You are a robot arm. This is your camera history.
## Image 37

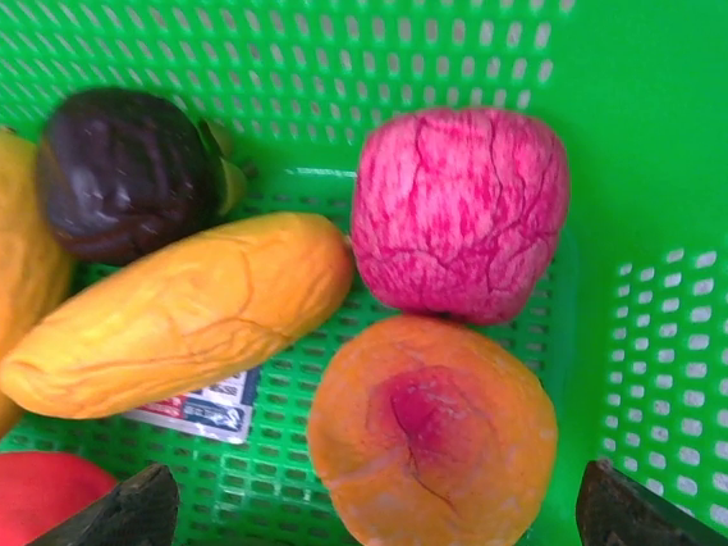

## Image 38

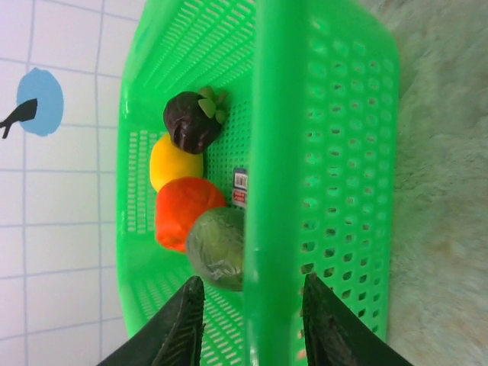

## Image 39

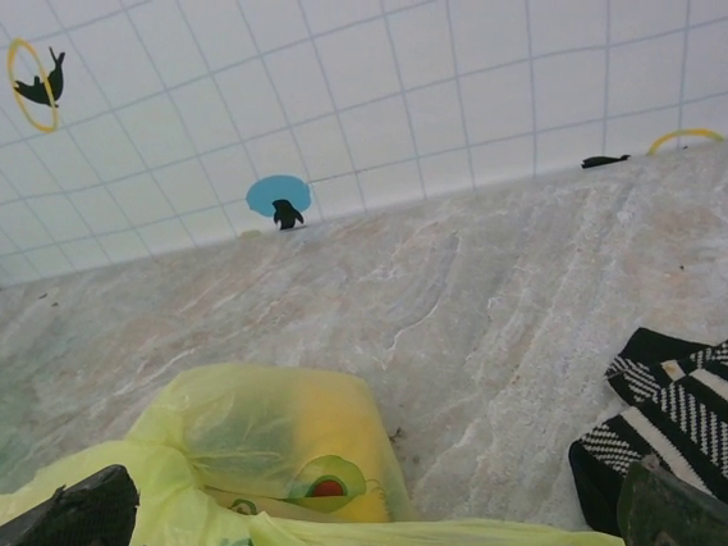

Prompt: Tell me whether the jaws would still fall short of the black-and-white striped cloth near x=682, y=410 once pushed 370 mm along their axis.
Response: no

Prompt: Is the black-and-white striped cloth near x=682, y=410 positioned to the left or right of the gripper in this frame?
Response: right

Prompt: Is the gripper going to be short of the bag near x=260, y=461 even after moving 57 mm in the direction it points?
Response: yes

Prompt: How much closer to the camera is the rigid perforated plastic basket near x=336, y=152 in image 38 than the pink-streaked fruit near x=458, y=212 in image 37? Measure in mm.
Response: 24 mm

